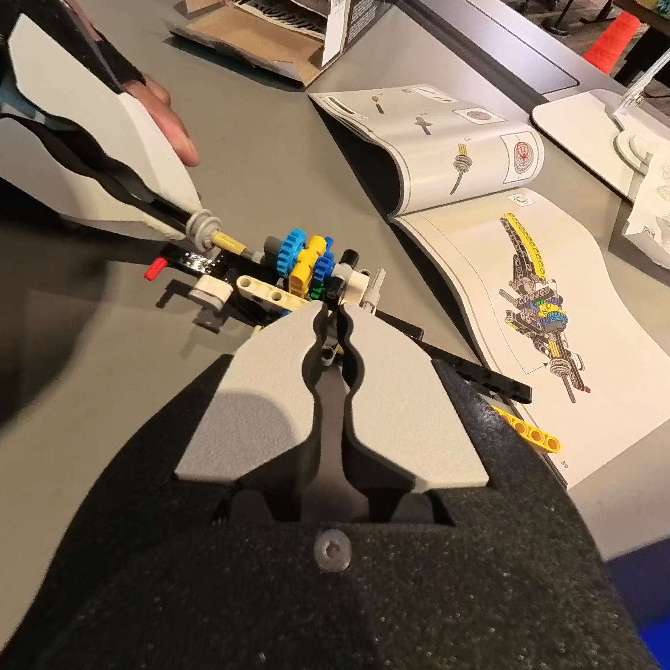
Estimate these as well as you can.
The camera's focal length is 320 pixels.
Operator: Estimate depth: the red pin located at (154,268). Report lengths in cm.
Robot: 14.8 cm.
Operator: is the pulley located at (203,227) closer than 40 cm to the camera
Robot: Yes.
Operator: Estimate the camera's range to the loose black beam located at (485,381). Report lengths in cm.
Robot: 17.1 cm.
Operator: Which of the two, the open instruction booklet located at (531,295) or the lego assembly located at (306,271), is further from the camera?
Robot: The open instruction booklet.
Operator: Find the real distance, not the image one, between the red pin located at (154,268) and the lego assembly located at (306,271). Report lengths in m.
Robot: 0.072 m.
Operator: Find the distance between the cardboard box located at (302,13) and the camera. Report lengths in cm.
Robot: 34.7 cm.
